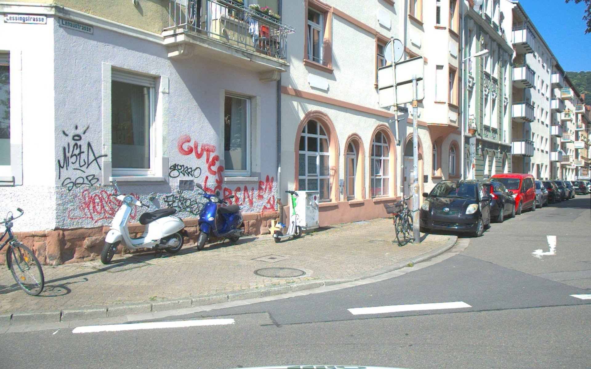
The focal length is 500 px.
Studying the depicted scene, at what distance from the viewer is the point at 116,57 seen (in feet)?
31.0

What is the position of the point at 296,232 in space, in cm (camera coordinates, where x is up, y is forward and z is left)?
(-123, 1263, 9)

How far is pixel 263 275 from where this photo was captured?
26.5 feet

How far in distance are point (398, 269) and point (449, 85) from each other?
17580 mm

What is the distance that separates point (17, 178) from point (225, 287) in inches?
165

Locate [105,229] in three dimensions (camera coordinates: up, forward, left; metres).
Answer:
(-0.85, 9.23, 3.63)

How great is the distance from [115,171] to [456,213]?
8.94 metres

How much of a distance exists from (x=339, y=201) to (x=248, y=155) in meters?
4.40

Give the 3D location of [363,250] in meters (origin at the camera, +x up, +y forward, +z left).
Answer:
(-1.41, 10.69, -1.36)

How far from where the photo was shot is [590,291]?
684 cm

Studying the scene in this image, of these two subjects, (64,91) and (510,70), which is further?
(510,70)

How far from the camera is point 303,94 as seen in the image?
14.6 meters

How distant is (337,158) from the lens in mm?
16448

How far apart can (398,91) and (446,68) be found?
39.3ft

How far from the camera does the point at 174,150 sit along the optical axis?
10.7 metres

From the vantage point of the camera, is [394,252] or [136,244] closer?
[136,244]

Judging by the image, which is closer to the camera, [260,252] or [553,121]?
[260,252]

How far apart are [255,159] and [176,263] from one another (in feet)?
15.5

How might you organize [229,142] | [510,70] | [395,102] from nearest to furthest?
1. [395,102]
2. [229,142]
3. [510,70]

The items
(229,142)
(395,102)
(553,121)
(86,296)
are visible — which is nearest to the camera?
(86,296)

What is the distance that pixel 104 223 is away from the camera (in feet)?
30.3

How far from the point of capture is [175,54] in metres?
10.4

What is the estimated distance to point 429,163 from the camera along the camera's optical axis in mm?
23689
